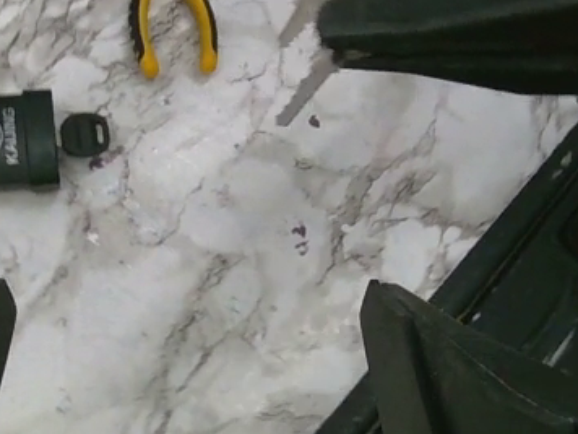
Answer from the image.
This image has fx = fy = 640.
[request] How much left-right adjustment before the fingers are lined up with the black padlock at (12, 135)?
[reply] Left by 10.5 cm
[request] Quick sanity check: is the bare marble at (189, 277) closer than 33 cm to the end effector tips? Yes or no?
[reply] Yes
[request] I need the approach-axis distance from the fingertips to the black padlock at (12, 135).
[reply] 17.8 cm
